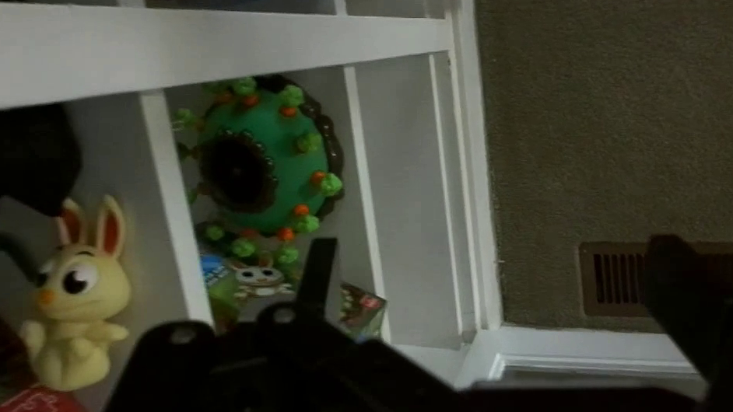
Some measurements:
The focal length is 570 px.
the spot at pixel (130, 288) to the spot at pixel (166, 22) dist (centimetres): 21.6
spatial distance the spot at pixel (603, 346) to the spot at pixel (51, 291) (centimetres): 71.9
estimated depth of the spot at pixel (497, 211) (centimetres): 99.7
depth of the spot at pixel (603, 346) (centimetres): 83.2
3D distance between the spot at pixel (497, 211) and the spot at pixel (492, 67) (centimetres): 25.1
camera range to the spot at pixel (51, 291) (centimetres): 42.1
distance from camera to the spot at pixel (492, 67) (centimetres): 92.8
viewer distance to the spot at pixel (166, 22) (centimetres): 35.0
